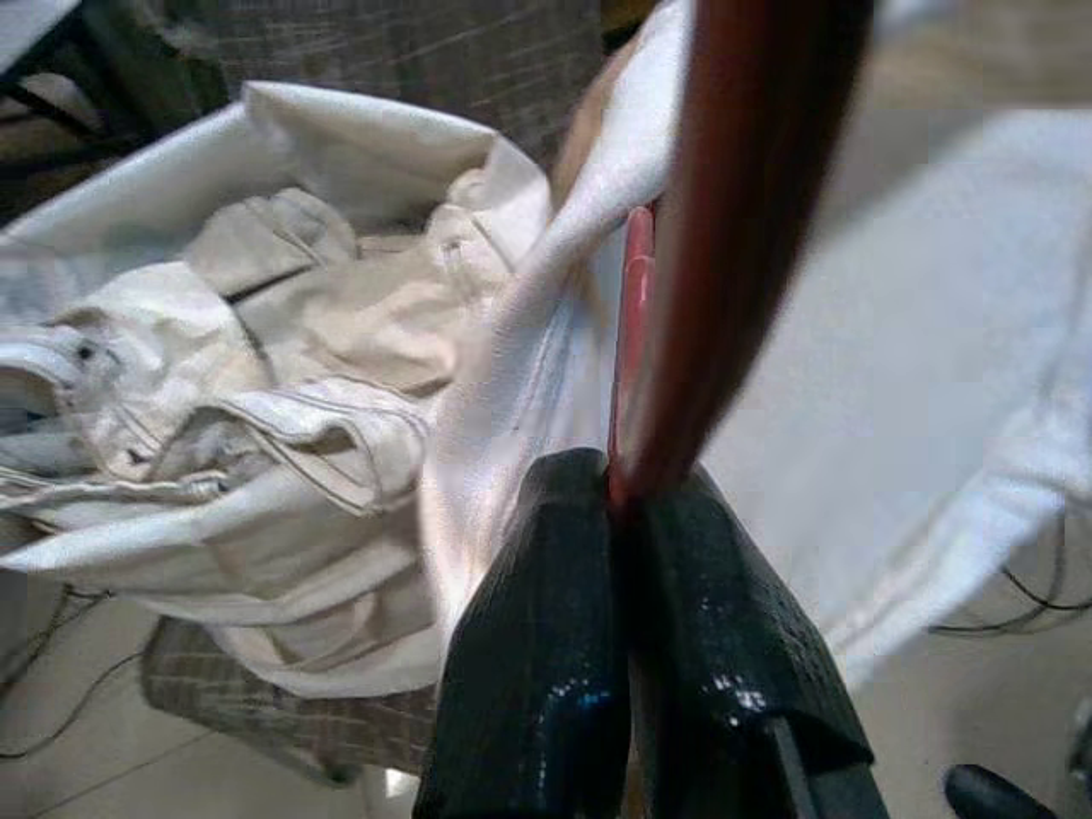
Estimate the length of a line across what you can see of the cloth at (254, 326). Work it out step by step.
Real size ≈ 35.2 cm
Endpoints: (184, 616), (312, 90)
Size in the image = √((312 − 184)² + (616 − 90)²) = 541 px
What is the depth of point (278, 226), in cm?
52.4
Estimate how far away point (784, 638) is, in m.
0.060
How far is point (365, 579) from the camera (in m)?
0.432
